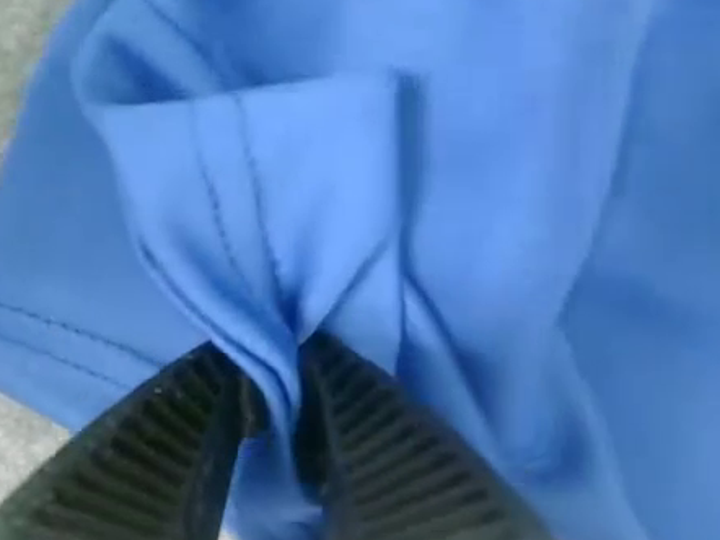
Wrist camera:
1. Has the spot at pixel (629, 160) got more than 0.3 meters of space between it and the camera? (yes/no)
No
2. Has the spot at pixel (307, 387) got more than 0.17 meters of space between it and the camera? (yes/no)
No
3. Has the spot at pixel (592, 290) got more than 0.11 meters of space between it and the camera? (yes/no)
Yes
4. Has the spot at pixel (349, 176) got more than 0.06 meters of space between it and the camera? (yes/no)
Yes
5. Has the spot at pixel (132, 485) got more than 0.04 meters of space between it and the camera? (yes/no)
Yes
